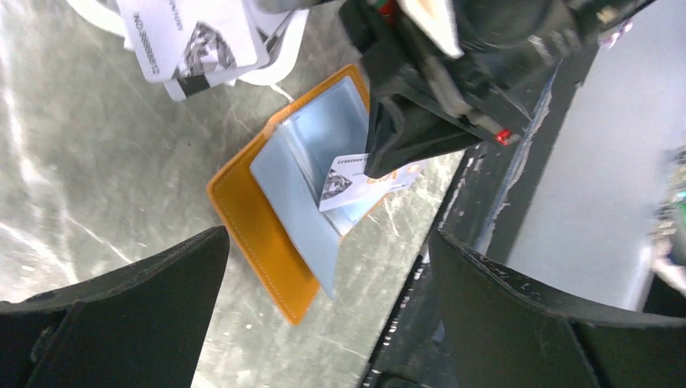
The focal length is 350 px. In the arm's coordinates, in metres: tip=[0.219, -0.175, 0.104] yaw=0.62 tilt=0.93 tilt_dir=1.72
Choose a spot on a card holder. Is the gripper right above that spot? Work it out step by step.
Card holder: pixel (248, 229)
Where the gripper would land: (278, 218)
Error right in the picture ≈ -0.016 m
Error up in the picture ≈ -0.006 m
Picture right, in the arm's axes = (cos(yaw), sin(yaw)) = (cos(0.62), sin(0.62)) = (0.814, 0.581)
Picture up, in the arm's axes = (-sin(yaw), cos(yaw)) = (-0.581, 0.814)
Move = error right × picture right + error up × picture up = -0.016 × (0.814, 0.581) + (-0.006) × (-0.581, 0.814) = (-0.010, -0.014) m
Goal = tip + move = (0.219, -0.175) + (-0.010, -0.014) = (0.209, -0.189) m
Length of the move = √((-0.010)² + (-0.014)²) = 0.017 m
Lined up (within 0.02 m)? 0.017 < 0.02, so yes
